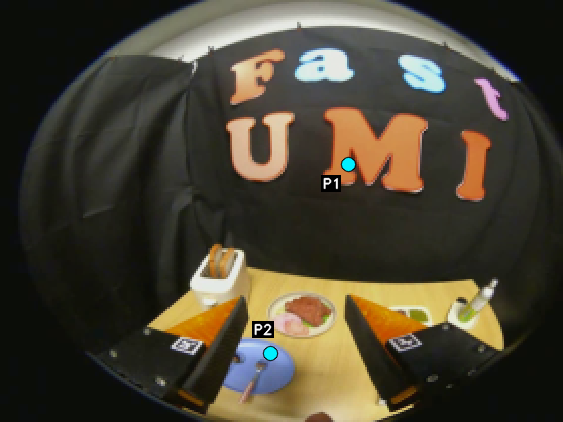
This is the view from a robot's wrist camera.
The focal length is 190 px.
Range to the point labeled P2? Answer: approximately 0.308 m
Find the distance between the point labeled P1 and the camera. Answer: approximately 0.602 m
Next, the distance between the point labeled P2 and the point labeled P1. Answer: approximately 0.664 m
